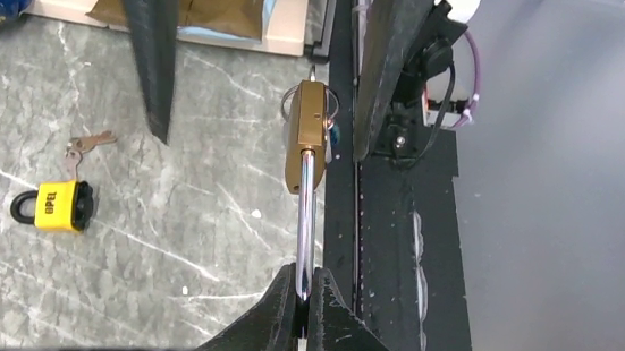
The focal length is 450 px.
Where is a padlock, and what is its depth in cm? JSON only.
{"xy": [65, 204], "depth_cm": 40.6}
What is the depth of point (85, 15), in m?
0.479
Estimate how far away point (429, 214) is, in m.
0.505
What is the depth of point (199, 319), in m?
0.418
